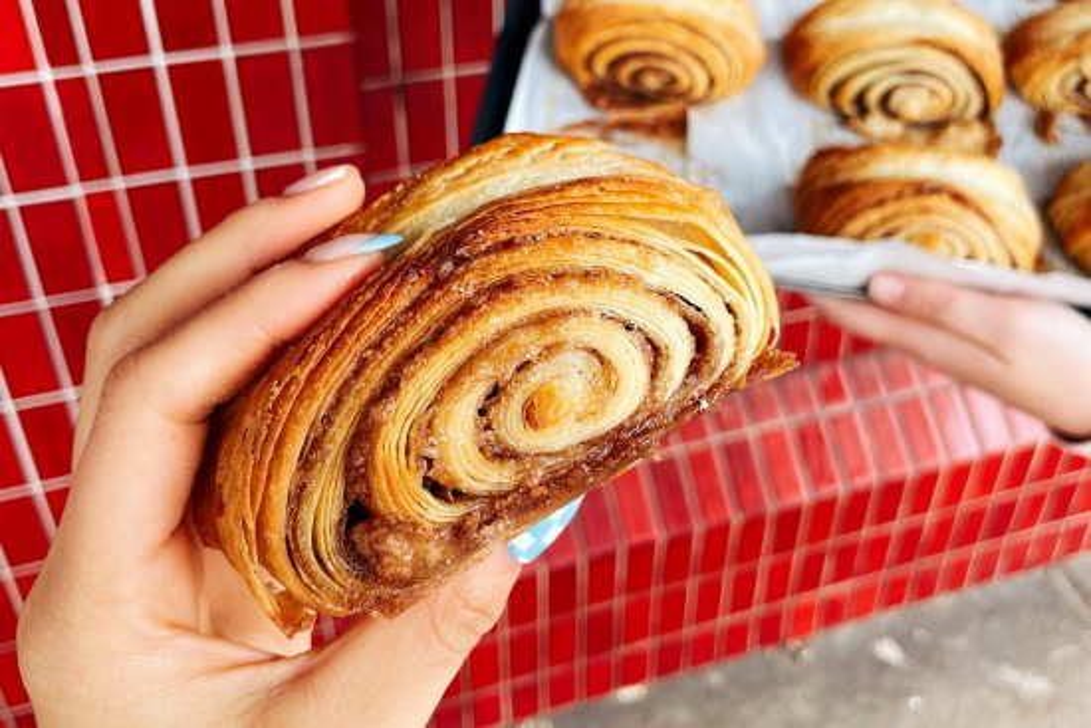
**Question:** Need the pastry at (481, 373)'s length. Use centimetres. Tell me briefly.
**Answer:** Approximately 10.5 centimeters.

